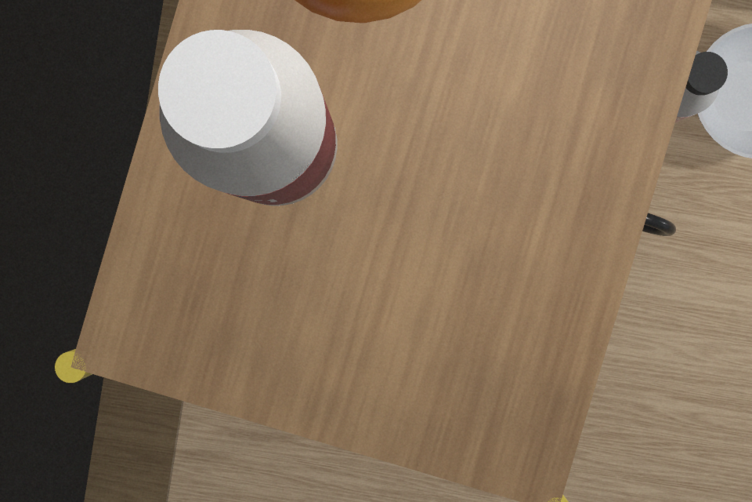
How far does pixel (63,151) lie from the point of view of this shot in millimetres?
approximately 1391 millimeters
In this picture, how far from the camera is the bottle at (246,116) in millimetres?
approximately 258 millimeters
Range to pixel (622,13) in millimetres?
approximately 405 millimeters
How far off is pixel (412,456) from whoever took this picture in millimetres?
approximately 407 millimeters
How do pixel (710,45) and pixel (688,99) compare, which is closer to the camera?
pixel (688,99)
Distance of pixel (645,172) from the lens in millimetres?
approximately 406 millimeters
At what distance from the camera does pixel (303,336) appear in millimetres?
approximately 407 millimeters
